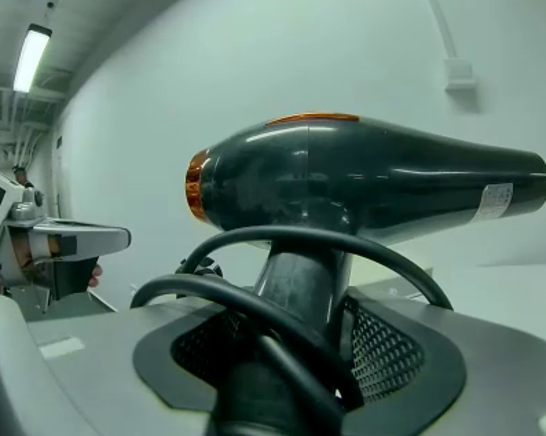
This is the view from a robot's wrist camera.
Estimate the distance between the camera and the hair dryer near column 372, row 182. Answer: 3.6 inches
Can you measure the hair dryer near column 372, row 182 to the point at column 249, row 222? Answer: 2.6 inches
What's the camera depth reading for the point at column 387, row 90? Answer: 18.2 inches
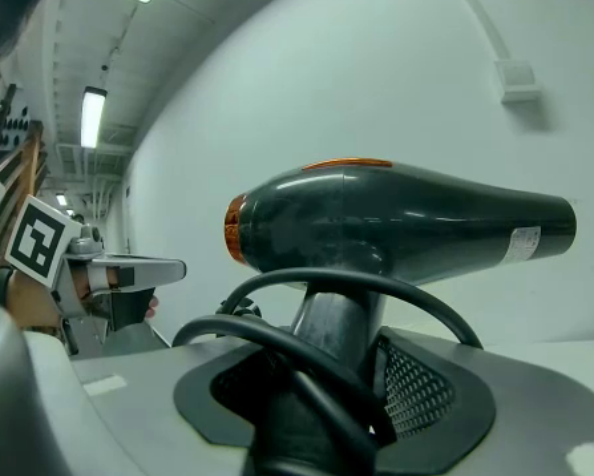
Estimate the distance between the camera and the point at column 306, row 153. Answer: 21.5 inches
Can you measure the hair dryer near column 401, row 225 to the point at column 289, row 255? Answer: 2.5 inches
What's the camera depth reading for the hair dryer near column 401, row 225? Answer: 3.6 inches
